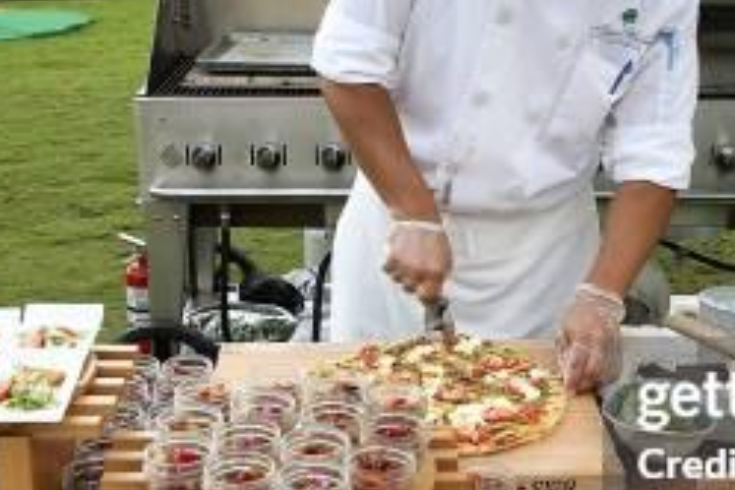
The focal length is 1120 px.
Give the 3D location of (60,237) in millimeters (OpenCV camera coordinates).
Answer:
(-1484, -38, 5555)

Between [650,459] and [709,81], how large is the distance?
6.87ft

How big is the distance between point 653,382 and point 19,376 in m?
1.00

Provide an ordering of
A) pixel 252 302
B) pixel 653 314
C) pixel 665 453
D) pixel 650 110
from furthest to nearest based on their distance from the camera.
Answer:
pixel 252 302, pixel 653 314, pixel 650 110, pixel 665 453

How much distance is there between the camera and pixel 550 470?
1568mm

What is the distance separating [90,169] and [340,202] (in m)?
3.62

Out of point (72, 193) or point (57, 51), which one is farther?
point (57, 51)

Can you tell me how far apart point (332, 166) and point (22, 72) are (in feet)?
21.7

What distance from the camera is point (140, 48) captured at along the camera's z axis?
398 inches

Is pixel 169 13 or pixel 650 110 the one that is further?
pixel 169 13

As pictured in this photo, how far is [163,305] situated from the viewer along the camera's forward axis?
3541 mm

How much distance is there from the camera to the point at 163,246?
3.48m

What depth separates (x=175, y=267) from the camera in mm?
3503

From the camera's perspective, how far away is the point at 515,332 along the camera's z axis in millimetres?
2529

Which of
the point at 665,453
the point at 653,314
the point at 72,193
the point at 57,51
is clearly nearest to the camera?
the point at 665,453

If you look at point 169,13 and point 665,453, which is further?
point 169,13

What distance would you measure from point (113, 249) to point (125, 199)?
0.78 metres

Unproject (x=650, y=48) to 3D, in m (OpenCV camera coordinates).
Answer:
(0.58, -0.40, 2.25)

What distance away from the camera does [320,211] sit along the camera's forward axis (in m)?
3.52

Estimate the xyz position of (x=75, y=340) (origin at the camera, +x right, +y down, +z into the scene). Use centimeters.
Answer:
(-43, 14, 170)

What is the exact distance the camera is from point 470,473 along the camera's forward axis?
1483mm

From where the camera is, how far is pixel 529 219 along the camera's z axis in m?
2.47

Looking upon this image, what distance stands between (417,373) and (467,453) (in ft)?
0.99
